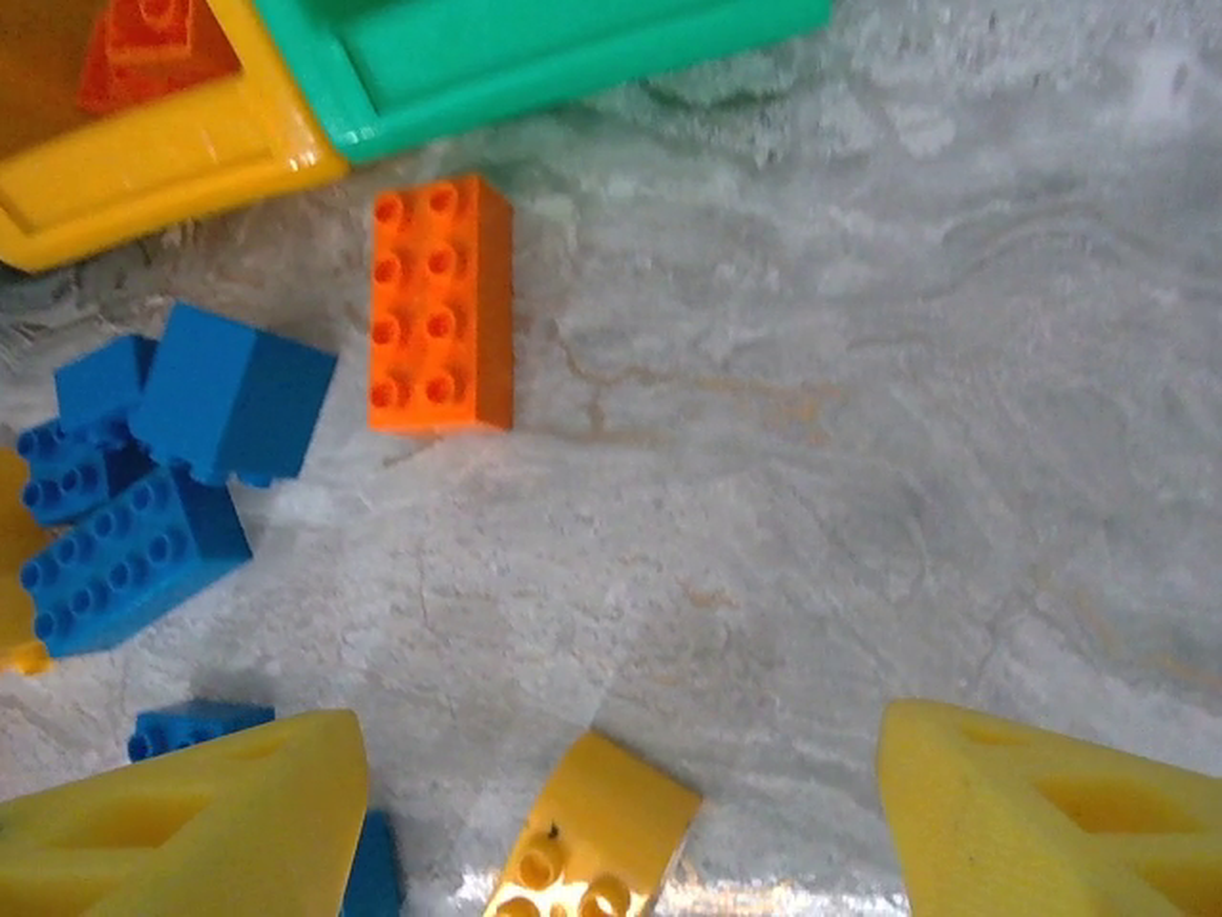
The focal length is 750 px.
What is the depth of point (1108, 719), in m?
0.147
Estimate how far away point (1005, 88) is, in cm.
16.6
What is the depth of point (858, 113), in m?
0.176
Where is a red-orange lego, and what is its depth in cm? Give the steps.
Location: (442, 302)
Opposite edges: (371, 305), (510, 305)
Span in pixels = 510 - 371 = 139 px
Physical span ≈ 3.6 cm
Distance = focal length · physical span / span in pixels = 750 · 3.6 / 139 = 19.4 cm
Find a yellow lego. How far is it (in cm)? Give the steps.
Location: (592, 831)
Opposite edges: (527, 817), (661, 882)
Span in pixels = √((661 - 527)² + (882 - 817)²) = 149 px
Physical span ≈ 3.2 cm
Distance = focal length · physical span / span in pixels = 750 · 3.2 / 149 = 16.1 cm
